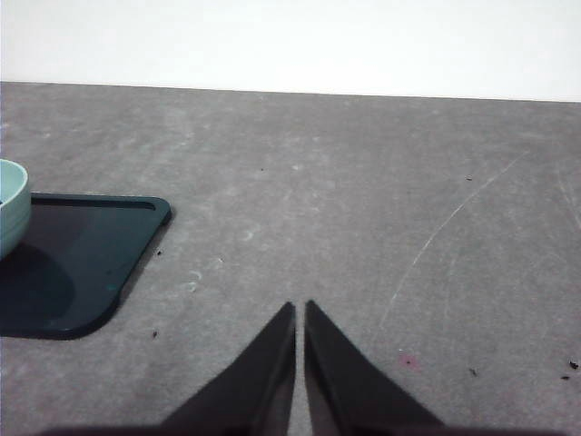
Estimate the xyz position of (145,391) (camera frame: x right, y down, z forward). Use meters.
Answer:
(-0.084, 0.096, 0.227)

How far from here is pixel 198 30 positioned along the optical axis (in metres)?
0.64

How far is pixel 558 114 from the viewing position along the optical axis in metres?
0.59

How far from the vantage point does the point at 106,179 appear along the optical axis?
1.408 ft

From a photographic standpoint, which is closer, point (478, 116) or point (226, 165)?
point (226, 165)

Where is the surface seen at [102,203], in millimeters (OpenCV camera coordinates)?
(-182, -13, 382)

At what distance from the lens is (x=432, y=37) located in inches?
24.05

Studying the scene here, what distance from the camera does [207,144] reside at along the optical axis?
502 mm

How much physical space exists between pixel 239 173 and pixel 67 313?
0.22 metres

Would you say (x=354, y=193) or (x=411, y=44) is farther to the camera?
(x=411, y=44)

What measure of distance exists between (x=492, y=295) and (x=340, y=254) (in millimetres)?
112

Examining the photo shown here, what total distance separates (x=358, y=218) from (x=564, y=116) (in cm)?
42.1

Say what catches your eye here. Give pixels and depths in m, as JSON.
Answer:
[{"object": "tray", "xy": [73, 263], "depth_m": 0.311}]

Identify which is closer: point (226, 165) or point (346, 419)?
point (346, 419)

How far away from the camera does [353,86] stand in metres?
0.66

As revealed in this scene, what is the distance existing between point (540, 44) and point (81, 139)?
65.1 cm

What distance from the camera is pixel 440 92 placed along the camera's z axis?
0.65 meters

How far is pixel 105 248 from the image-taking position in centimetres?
32.7
